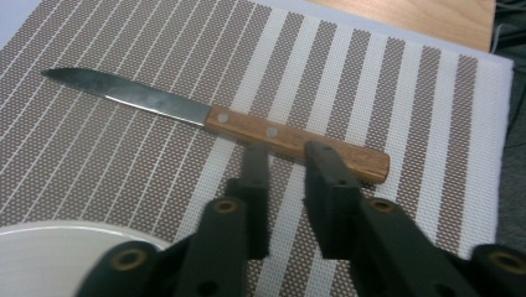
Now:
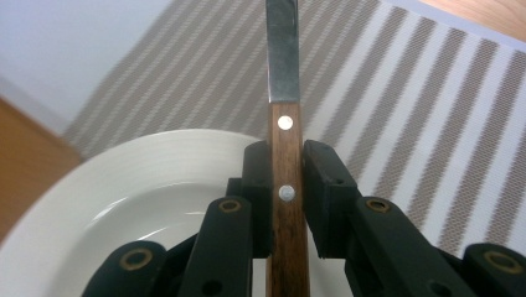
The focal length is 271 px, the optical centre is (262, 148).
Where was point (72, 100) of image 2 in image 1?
out of view
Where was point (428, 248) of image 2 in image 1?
on the gripper
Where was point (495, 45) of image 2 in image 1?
[403, 43]
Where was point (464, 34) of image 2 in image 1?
[369, 34]
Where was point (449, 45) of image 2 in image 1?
[355, 49]
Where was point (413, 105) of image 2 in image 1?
[326, 127]
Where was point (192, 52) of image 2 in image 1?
[44, 103]
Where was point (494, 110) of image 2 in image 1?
[415, 118]
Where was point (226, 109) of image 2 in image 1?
[93, 172]
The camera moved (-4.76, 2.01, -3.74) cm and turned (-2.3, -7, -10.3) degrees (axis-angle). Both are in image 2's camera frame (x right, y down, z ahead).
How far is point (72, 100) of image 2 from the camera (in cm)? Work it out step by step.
Same point in image 1: out of view, so can't triangulate
Depth ≈ 20.1 cm
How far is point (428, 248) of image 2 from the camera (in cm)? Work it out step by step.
Same point in image 1: it moves with the camera, so can't triangulate
Depth ≈ 5.5 cm
